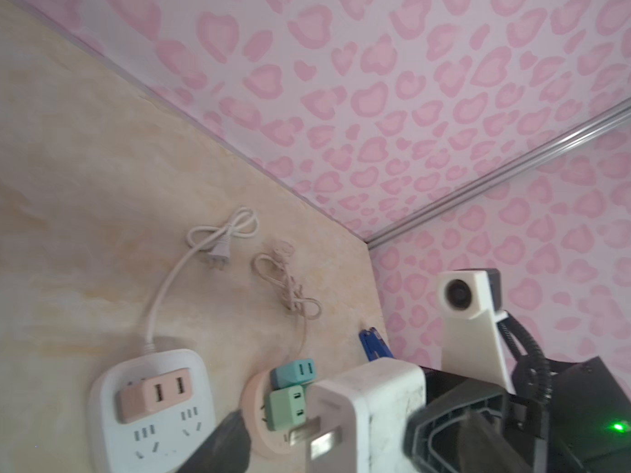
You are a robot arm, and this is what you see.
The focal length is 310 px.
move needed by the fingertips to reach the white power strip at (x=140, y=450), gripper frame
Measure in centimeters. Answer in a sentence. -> I can touch the white power strip at (x=140, y=450) with my fingertips by moving 17.7 cm to the left, 16.7 cm down and 10.4 cm forward.
